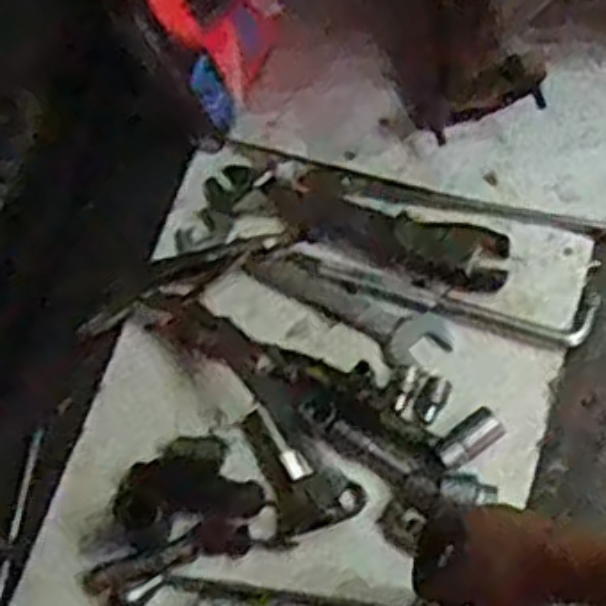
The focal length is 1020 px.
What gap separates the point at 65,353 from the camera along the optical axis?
0.89 m

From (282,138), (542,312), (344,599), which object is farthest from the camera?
(282,138)

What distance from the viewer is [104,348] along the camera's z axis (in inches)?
33.80

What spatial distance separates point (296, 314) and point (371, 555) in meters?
0.21

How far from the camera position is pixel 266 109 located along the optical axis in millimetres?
951

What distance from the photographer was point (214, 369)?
83.5 centimetres

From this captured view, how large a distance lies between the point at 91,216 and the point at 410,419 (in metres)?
0.34

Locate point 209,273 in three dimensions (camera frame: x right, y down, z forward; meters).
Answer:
(-0.075, -0.023, 0.850)

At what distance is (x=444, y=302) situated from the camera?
0.85 m

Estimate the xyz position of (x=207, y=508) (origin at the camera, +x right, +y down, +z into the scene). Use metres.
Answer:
(-0.074, 0.159, 0.788)

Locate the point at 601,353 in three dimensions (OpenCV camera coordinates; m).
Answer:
(0.244, 0.041, 0.819)

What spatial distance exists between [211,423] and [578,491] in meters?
0.30

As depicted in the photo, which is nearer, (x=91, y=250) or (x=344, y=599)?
(x=344, y=599)

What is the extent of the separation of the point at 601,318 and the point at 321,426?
249 mm

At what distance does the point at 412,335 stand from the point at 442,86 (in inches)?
8.92

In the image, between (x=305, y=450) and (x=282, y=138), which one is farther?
(x=282, y=138)

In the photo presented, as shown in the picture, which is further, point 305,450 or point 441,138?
point 441,138

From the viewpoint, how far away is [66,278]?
0.90 metres

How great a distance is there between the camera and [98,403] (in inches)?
32.86

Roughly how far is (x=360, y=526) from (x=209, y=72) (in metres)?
0.39

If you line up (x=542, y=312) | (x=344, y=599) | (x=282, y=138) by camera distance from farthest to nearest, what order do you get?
1. (x=282, y=138)
2. (x=542, y=312)
3. (x=344, y=599)

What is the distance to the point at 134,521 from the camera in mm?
786

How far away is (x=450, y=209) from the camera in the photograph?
0.89 meters
